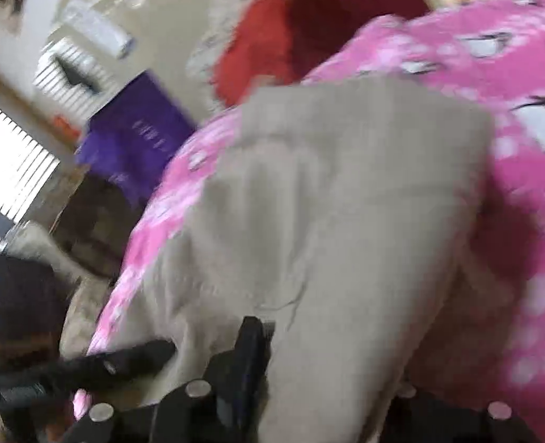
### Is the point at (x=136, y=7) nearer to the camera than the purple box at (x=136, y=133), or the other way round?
the purple box at (x=136, y=133)

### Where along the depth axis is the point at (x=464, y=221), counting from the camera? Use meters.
about 0.089 m

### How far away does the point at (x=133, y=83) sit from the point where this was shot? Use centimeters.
about 72.6 cm

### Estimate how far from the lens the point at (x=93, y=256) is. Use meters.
about 1.749 m

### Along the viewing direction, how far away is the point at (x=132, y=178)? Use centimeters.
about 78.5 cm

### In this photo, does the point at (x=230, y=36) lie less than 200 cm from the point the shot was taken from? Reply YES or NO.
YES

